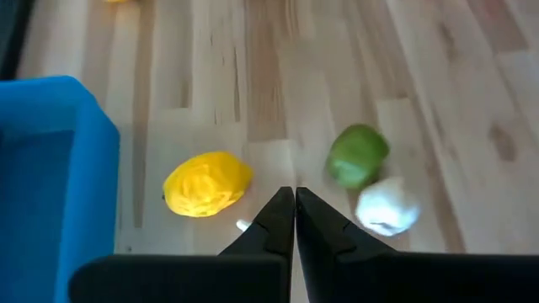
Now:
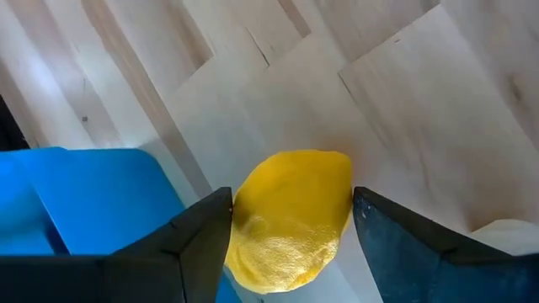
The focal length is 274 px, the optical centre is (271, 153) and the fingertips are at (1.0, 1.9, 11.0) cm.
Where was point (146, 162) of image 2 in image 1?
[115, 131]
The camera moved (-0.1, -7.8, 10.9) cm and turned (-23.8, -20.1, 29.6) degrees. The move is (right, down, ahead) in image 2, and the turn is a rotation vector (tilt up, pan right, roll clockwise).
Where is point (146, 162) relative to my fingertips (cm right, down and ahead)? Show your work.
In image 1: (115, 131)
Lens distortion: small
With the camera's turn undone = (115, 131) rotated by (23.8, 20.1, -29.6) degrees = (197, 77)
Disparity in y = 77 − 162 = -85 px
Pixels from centre = 77 − 153 = -76 px
Depth = (focal length × move down − pixels from centre × move ahead) ÷ disparity = (274 × (-7.8) − (-76) × 10.9) ÷ (-85) = (-2137.2 − (-828.4)) ÷ (-85) = -1308.8 ÷ (-85) = 15.4 cm
Right of the camera = (x − centre x) × depth ÷ focal length = (146 − 271) × 15.4 ÷ 274 = -7.0 cm
Down from the camera = (y − centre y) × depth ÷ focal length = (162 − 153) × 15.4 ÷ 274 = 0.5 cm
Offset = (right, down, depth) − fingertips = (-7.0, 0.5, 15.4) − (1.0, 1.9, 11.0) = (-8.0, -1.4, 4.4) cm
Between the fingers? no
